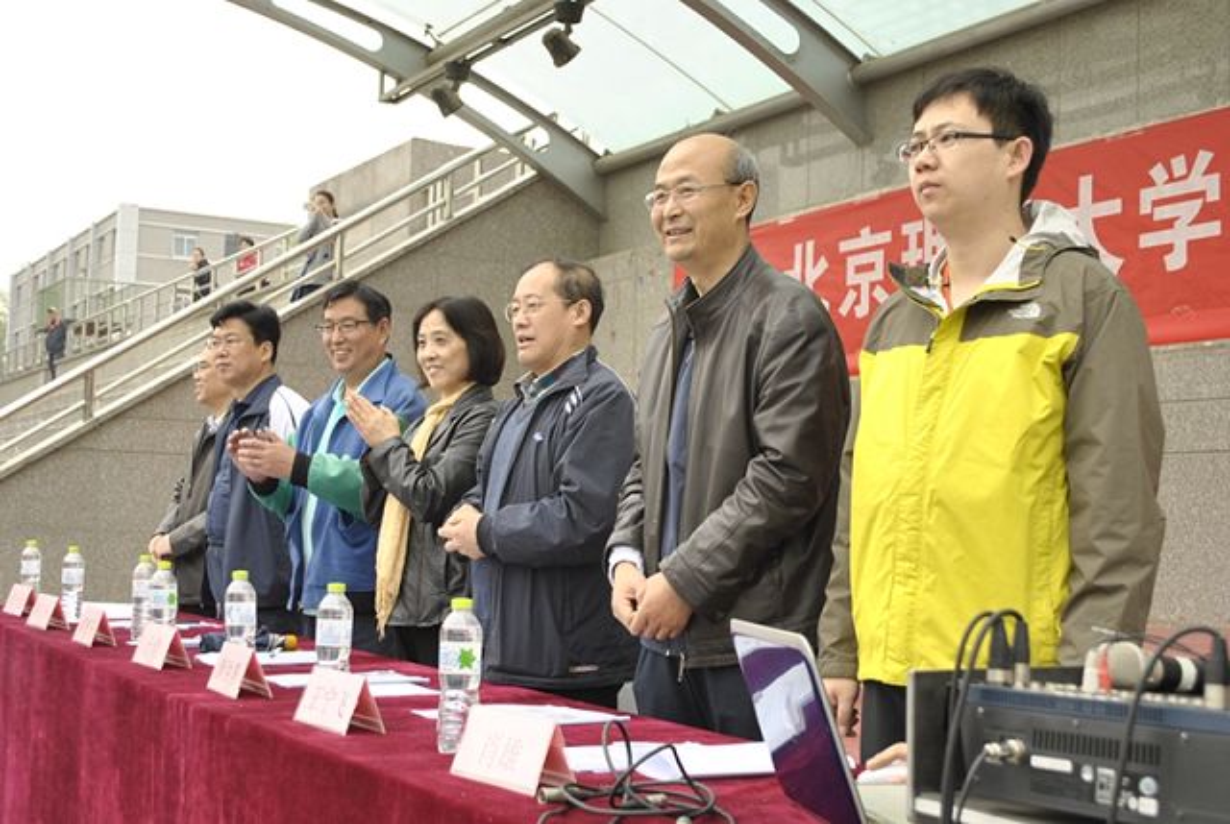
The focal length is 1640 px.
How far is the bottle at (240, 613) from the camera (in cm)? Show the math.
Edges: (239, 569), (241, 644)
Real size ≈ 14.7 cm
Size in pixels = sqrt((241 - 239)^2 + (644 - 569)^2) = 75 px
Distance = focal length * real size / size in pixels = 1640 * 14.7 / 75 = 321.4 cm
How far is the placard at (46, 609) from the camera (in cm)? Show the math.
Edges: (25, 622), (66, 622)
Real size ≈ 11.7 cm
Size in pixels = 66 - 25 = 41 px
Distance = focal length * real size / size in pixels = 1640 * 11.7 / 41 = 468.0 cm
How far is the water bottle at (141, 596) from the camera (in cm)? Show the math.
Edges: (146, 552), (131, 641)
Real size ≈ 23.0 cm
Size in pixels = sqrt((146 - 131)^2 + (641 - 552)^2) = 90 px
Distance = focal length * real size / size in pixels = 1640 * 23.0 / 90 = 419.1 cm
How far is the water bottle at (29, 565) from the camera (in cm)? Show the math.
Edges: (35, 539), (33, 590)
Real size ≈ 15.5 cm
Size in pixels = sqrt((35 - 33)^2 + (590 - 539)^2) = 51 px
Distance = focal length * real size / size in pixels = 1640 * 15.5 / 51 = 498.4 cm
